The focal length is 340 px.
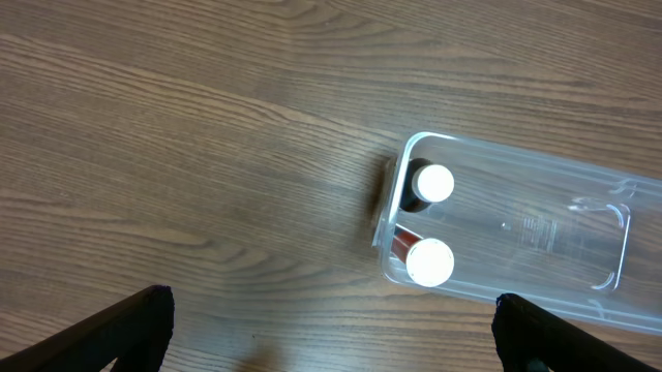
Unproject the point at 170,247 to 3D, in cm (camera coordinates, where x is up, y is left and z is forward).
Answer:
(-6.5, 17.4, 36.0)

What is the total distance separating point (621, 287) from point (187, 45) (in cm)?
57.0

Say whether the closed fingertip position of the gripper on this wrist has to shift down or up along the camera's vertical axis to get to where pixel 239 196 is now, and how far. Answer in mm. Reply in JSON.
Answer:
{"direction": "up", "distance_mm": 23}

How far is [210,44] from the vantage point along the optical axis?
367 millimetres

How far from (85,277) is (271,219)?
206 mm

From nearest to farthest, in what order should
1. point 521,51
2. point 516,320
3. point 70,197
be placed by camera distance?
1. point 516,320
2. point 70,197
3. point 521,51

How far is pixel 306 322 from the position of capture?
1.205 feet

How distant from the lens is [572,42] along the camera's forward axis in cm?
39.4

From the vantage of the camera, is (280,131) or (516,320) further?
(280,131)

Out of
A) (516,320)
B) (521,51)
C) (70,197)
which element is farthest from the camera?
(521,51)

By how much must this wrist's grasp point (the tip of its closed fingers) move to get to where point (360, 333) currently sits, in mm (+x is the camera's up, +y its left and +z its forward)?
(-129, -32, 276)

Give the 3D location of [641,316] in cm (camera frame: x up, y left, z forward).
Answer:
(-15.4, -36.6, 39.3)

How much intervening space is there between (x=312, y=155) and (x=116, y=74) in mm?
229

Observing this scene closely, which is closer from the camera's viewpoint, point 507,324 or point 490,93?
point 507,324

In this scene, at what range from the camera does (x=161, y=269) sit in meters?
0.359

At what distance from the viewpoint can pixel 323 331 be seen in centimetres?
36.8

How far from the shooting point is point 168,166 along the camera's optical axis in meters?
0.361

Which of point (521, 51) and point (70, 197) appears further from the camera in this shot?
point (521, 51)

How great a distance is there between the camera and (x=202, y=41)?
0.366m

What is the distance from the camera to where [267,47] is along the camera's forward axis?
1.216 ft

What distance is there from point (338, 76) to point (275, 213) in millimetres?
167

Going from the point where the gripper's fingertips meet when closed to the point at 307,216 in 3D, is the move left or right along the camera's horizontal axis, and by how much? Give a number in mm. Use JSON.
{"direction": "left", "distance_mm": 26}

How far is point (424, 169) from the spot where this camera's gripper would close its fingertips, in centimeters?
19.1

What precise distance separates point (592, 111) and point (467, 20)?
0.604ft

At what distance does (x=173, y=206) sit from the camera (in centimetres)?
36.1

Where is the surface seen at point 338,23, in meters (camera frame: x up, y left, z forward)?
(0.184, -0.007, 0.376)

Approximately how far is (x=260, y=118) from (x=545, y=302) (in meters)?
0.388
